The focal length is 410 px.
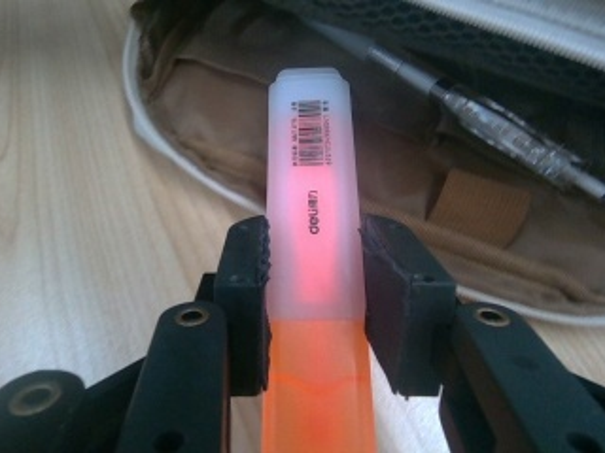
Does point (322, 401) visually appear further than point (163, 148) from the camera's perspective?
No

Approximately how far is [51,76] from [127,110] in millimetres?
45

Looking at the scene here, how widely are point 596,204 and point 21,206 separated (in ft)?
0.680

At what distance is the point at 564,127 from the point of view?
6.20 inches

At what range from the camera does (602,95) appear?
11.2 centimetres

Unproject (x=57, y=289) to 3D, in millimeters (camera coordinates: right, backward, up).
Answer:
(-85, -137, -22)

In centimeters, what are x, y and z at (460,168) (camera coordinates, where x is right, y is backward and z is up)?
(5.6, -14.9, 2.0)

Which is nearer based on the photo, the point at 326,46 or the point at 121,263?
the point at 121,263

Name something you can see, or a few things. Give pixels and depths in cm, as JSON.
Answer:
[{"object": "pink-orange highlighter", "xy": [314, 234], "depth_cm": 8.8}, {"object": "open pencil case", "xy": [467, 216], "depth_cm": 13.8}]

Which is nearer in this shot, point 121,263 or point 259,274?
point 259,274

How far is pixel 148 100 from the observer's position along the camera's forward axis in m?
0.153

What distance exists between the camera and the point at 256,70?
0.166 metres

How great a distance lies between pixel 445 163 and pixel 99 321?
0.131 meters

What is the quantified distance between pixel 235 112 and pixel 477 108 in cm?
8.9

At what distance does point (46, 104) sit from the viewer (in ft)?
0.567

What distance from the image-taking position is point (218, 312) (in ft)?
0.219

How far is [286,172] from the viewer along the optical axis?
96mm

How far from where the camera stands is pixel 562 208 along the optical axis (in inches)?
5.65
